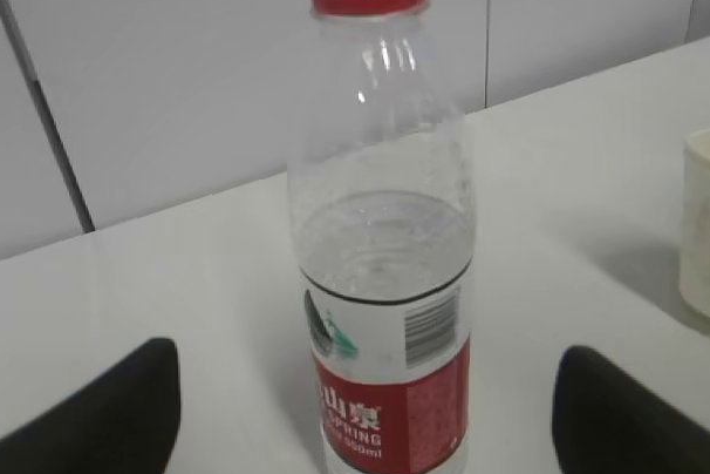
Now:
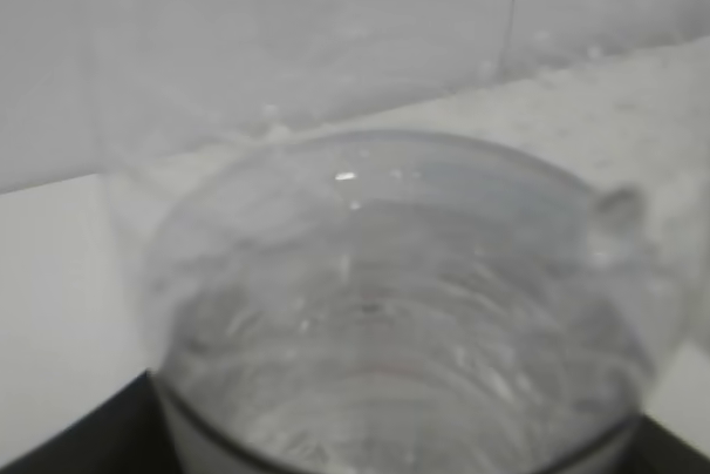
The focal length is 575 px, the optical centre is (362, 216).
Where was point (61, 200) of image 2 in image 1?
[161, 224]
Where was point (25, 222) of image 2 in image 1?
[140, 242]
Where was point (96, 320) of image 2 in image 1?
[205, 302]
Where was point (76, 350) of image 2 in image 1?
[197, 319]
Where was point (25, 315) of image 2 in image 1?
[159, 301]
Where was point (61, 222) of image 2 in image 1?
[165, 240]
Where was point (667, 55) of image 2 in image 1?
[617, 72]
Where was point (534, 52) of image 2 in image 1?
[504, 80]
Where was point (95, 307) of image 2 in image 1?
[202, 294]
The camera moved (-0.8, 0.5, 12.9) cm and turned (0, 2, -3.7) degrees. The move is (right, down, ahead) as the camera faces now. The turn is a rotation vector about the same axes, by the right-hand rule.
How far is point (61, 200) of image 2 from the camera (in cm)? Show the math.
Same point in image 1: (161, 224)
Lens distortion: small
Corrected for the turn = (161, 224) rotated by (0, -2, 3.7) degrees = (138, 210)
Parallax in x = 138 - 61 = 77 px
Pixels from centre = 138 - 362 = -224 px
Depth = (focal length × move right - pixels from centre × move ahead) / parallax = (575 × (-0.8) - (-224) × 12.9) / 77 = (-460 - (-2889.6)) / 77 = 2429.6 / 77 = 31.6 cm
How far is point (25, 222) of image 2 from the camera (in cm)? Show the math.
Same point in image 1: (140, 242)
Lens distortion: small
Corrected for the turn = (140, 242) rotated by (0, -2, 3.7) degrees = (115, 227)
Parallax in x = 115 - 25 = 90 px
Pixels from centre = 115 - 362 = -247 px
Depth = (focal length × move right - pixels from centre × move ahead) / parallax = (575 × (-0.8) - (-247) × 12.9) / 90 = (-460 - (-3186.3)) / 90 = 2726.3 / 90 = 30.3 cm
